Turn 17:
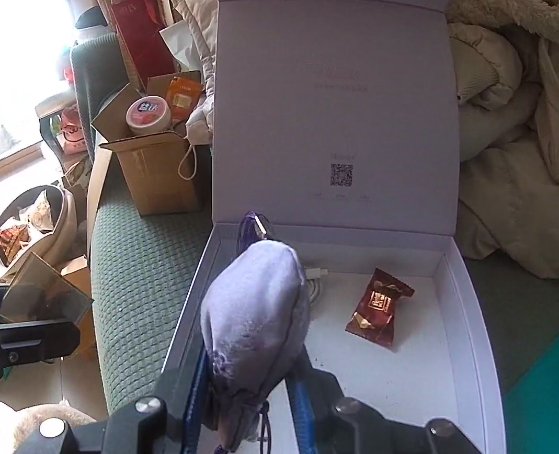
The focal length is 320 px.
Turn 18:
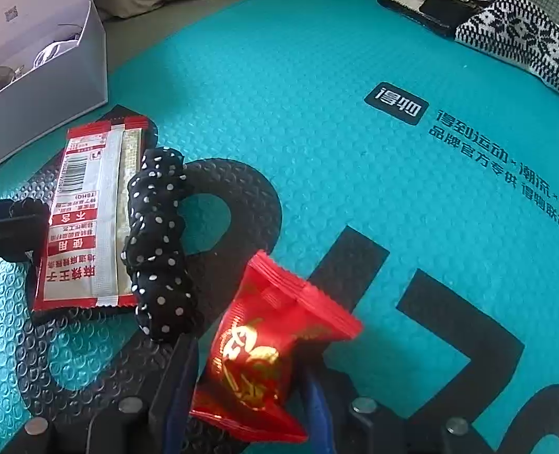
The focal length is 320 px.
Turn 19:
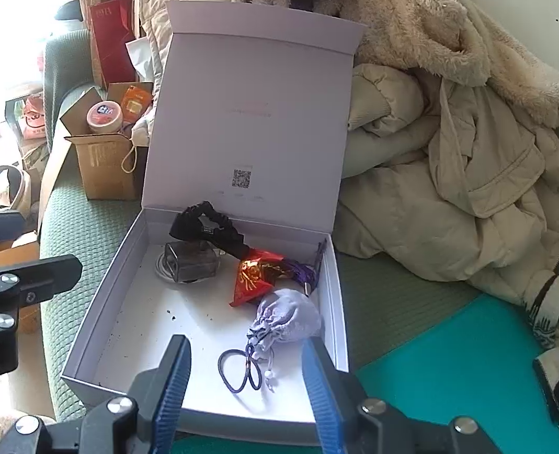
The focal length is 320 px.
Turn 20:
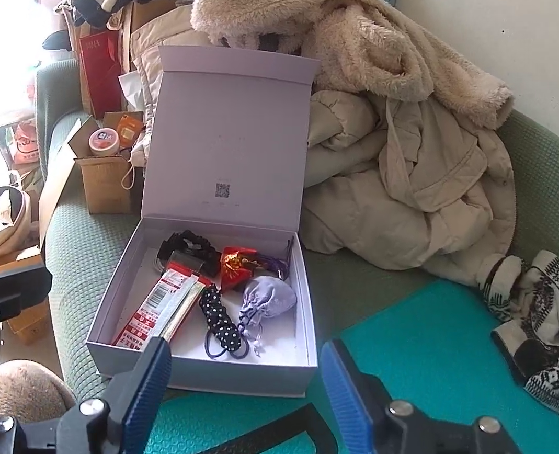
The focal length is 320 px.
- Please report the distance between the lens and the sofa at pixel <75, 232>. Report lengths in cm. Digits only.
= 45.8
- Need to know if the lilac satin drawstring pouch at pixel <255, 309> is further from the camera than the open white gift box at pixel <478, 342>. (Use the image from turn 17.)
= no
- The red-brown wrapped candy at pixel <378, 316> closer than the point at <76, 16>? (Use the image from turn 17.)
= yes
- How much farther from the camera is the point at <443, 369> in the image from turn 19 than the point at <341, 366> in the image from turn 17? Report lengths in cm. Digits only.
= 7.8
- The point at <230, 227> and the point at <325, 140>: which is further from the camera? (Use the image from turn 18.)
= point at <325, 140>
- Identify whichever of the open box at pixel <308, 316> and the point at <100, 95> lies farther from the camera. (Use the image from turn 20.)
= point at <100, 95>
